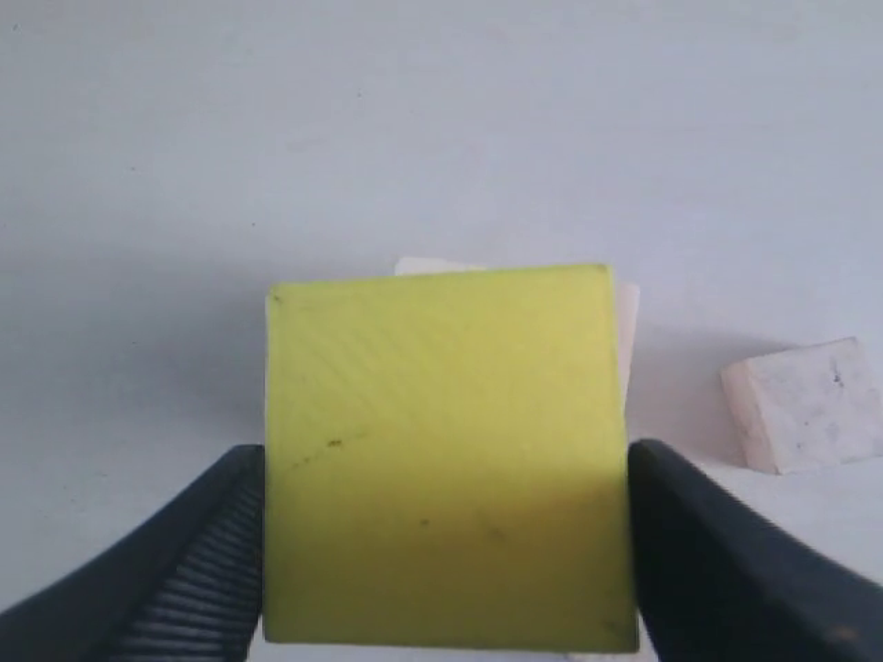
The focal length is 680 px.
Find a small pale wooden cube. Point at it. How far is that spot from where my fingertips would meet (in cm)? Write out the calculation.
Where the fingertips would meet: at (448, 494), depth ≈ 12.0 cm
Small pale wooden cube: at (805, 406), depth ≈ 22.9 cm
Forward = object depth - fingertip depth = 22.9 - 12.0 = 10.9 cm
Right of the fingertips ≈ 12.0 cm
Down from the fingertips ≈ 0.1 cm
Distance = √(forward² + right² + down²) = √(10.9² + 12.0² + 0.1²) = 16.2 cm
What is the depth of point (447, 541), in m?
0.11
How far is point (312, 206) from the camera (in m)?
0.32
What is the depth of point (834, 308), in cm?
26.9
